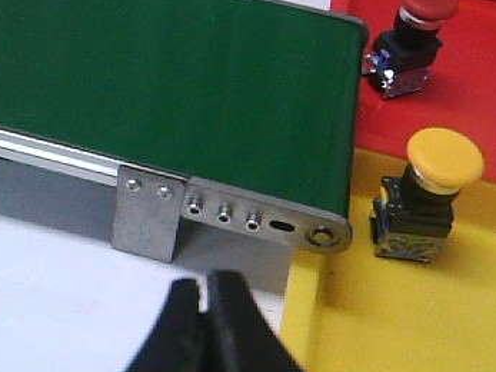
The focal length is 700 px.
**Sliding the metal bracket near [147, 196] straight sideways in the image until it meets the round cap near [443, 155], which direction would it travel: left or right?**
right

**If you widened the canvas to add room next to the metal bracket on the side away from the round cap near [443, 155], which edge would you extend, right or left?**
left

